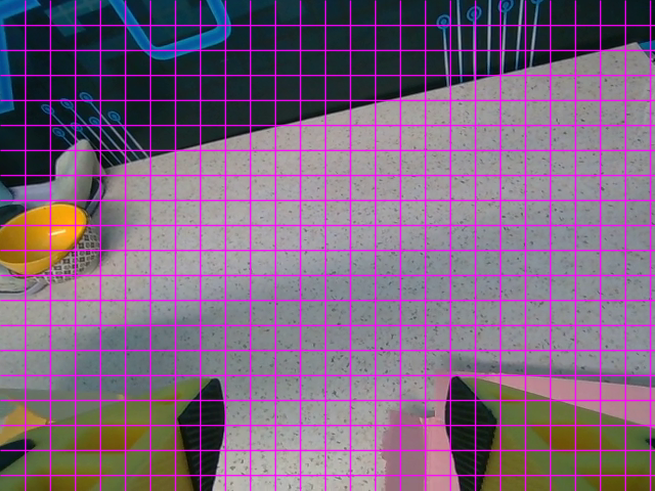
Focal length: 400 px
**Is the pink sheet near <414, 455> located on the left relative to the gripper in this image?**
No

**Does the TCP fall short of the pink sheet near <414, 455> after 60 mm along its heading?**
Yes

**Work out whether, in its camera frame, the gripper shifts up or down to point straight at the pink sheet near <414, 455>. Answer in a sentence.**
Pointing the TCP at the pink sheet near <414, 455> means moving it in the image down.

